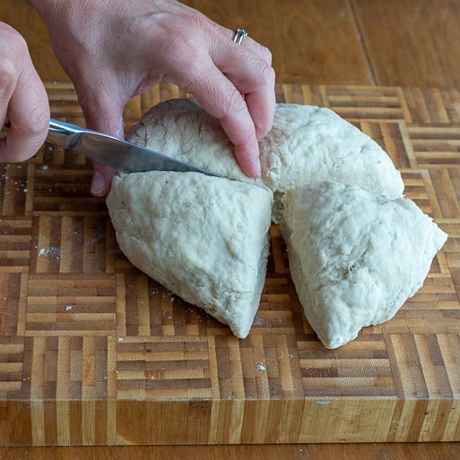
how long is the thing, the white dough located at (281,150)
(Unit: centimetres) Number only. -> 16.9
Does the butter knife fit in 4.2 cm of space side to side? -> yep
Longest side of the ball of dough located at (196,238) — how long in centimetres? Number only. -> 10.8
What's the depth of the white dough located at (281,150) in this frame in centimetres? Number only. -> 79.3
